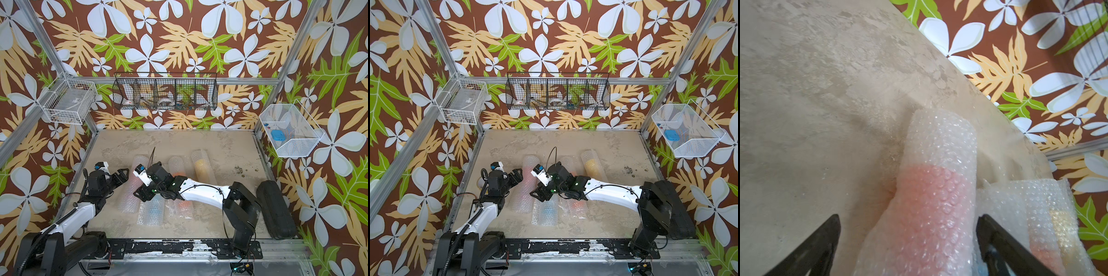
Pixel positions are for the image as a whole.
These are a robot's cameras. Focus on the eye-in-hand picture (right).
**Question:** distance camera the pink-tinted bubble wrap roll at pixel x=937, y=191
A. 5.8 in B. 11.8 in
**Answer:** A

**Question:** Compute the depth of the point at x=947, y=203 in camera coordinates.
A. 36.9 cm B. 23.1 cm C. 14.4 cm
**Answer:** C

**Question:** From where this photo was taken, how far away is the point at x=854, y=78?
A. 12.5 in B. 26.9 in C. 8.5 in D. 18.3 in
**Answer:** C

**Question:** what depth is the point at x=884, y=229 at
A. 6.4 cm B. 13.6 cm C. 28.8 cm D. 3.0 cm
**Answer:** B

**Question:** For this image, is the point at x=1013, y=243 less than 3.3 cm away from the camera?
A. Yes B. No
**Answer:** B

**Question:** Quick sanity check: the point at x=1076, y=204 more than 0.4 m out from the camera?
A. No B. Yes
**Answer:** B

